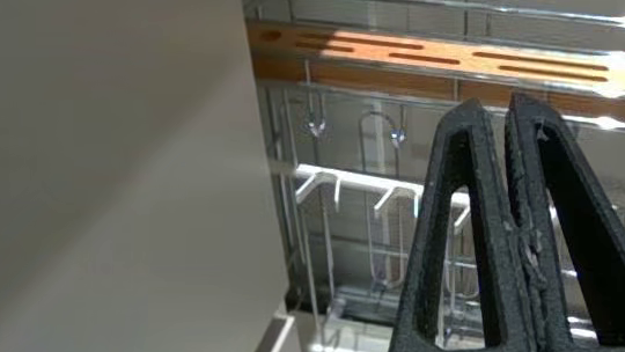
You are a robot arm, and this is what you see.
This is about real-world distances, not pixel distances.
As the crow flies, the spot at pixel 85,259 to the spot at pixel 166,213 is 2.6 inches.
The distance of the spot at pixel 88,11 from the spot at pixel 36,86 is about 1.6 inches.
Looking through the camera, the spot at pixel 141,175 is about 15.1 inches away.
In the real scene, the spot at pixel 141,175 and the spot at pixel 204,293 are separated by 4.3 inches, point to point.
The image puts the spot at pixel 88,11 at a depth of 12.8 inches.
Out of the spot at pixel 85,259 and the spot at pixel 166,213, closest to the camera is the spot at pixel 85,259.
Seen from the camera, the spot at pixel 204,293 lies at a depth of 18.2 inches.
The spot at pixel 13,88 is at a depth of 11.6 inches.
